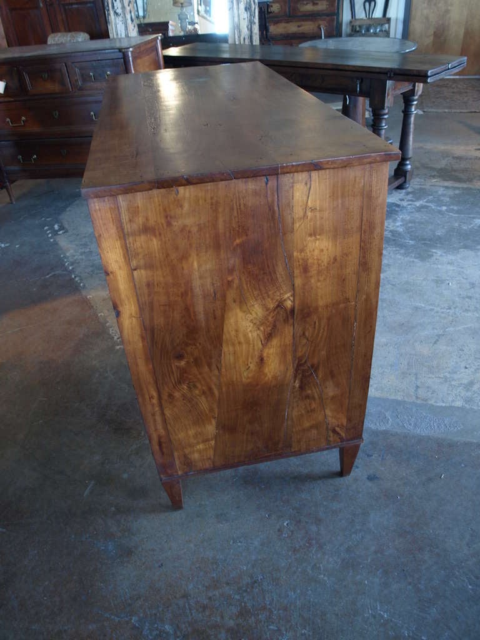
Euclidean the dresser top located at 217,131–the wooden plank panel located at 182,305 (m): 0.4
